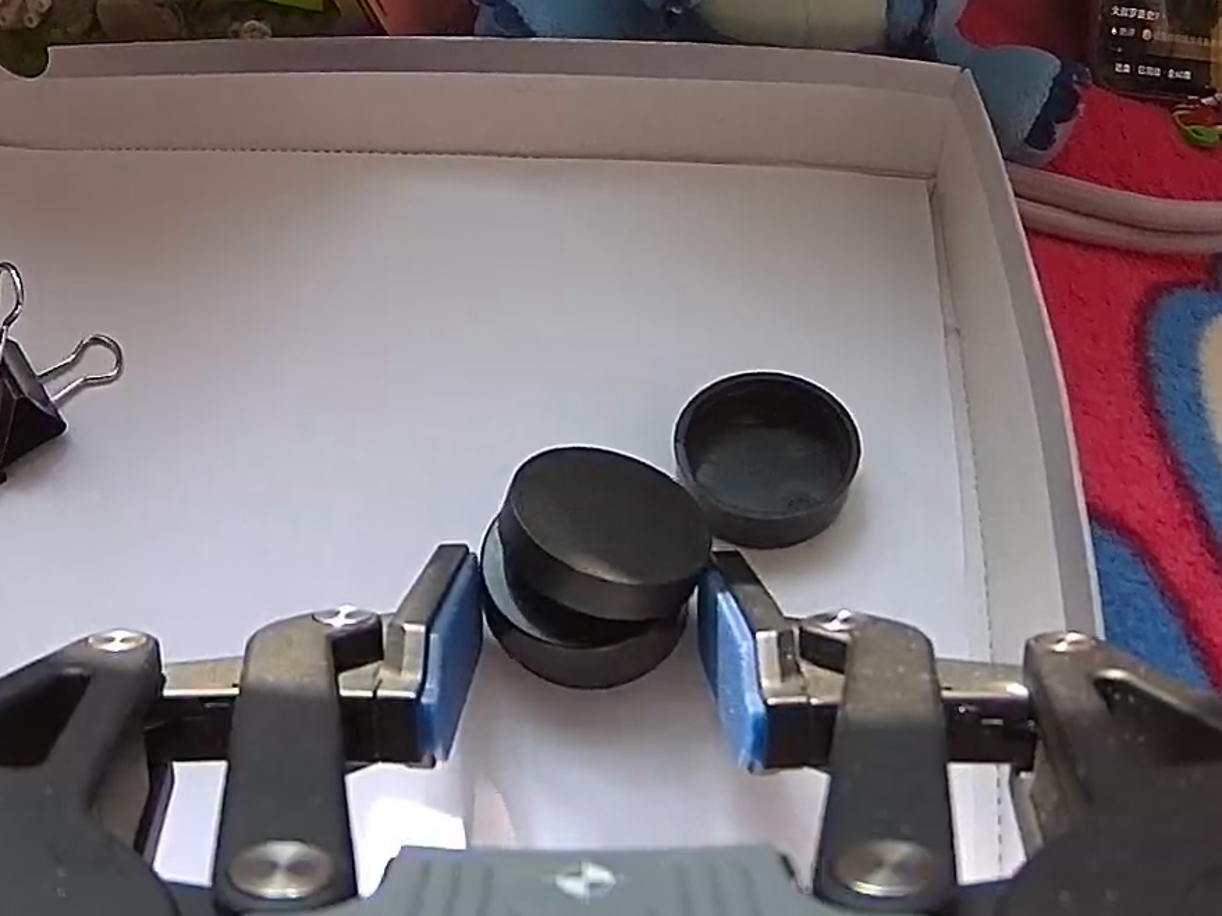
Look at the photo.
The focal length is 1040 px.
If this photo were mirrored top-to-bottom, would the black binder clip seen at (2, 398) appear on the right or left of the black round cap seen at (767, 448)?
A. left
B. right
Answer:
A
In photo terms, if a rope tied to the black binder clip is pulled rightwards, does the black binder clip move away from the centre or toward the centre?
A. away from the centre
B. toward the centre
Answer:
B
